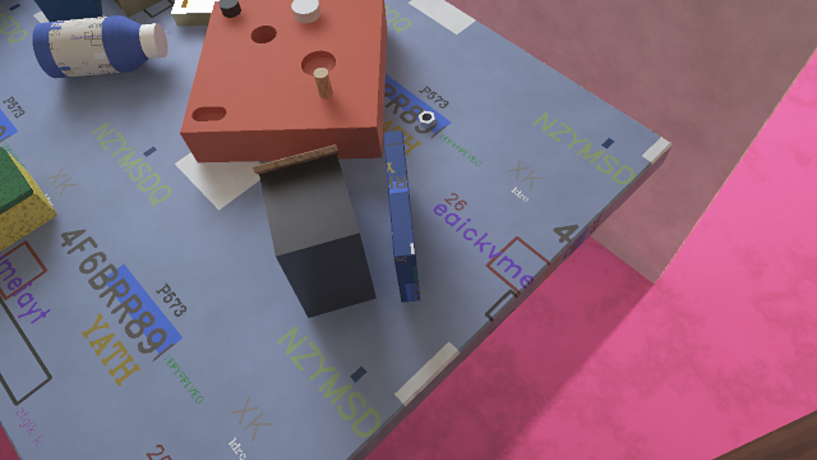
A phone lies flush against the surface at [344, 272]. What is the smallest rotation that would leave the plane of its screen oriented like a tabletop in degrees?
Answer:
roughly 90°
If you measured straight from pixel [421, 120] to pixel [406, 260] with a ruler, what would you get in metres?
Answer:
roughly 0.17 meters
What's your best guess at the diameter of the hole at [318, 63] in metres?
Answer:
roughly 0.03 meters
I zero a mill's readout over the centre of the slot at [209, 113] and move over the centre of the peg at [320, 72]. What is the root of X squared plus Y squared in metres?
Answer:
roughly 0.10 meters
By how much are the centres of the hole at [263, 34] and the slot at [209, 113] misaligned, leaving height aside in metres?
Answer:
roughly 0.10 meters
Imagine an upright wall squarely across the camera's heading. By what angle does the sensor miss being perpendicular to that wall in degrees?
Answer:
roughly 31°
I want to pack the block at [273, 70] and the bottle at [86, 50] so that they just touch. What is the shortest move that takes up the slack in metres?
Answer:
roughly 0.05 meters
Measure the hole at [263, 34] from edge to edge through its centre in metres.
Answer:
roughly 0.02 meters
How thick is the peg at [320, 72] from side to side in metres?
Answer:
roughly 0.01 meters
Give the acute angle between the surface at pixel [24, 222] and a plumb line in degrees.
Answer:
roughly 0°
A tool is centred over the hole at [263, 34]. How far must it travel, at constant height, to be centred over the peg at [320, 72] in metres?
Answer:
roughly 0.10 meters
